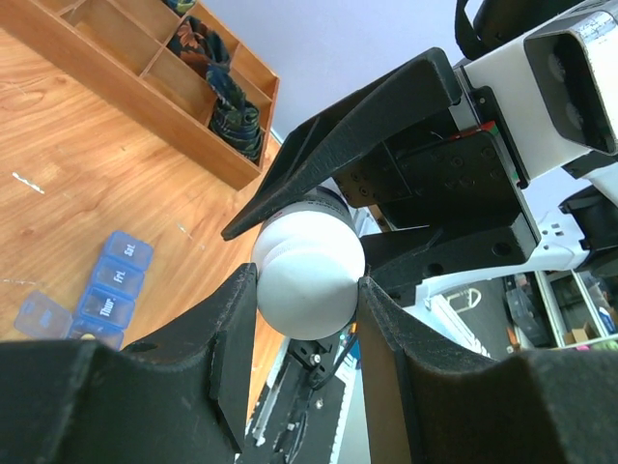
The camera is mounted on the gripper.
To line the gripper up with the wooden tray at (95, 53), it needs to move 23.0 cm left.
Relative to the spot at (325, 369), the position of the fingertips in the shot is higher.
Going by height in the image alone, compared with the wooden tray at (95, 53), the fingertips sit lower.
